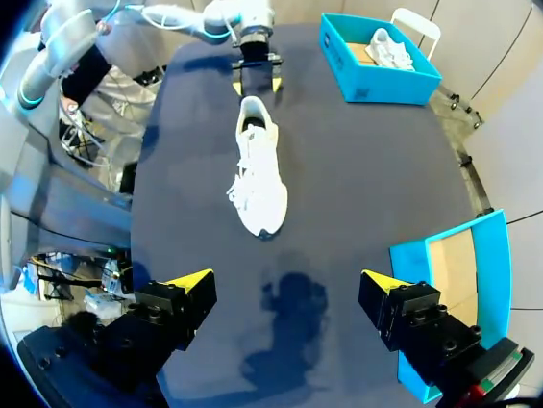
> Is the point at (146, 111) nearer to the camera than the point at (287, 145), or the other way round?
The point at (287, 145).
> Is the point at (264, 66) nearer to the camera than the point at (232, 177), or the other way round?
The point at (232, 177).
> Estimate the distance from the camera to the point at (291, 212). Use cm.
43.3 centimetres.
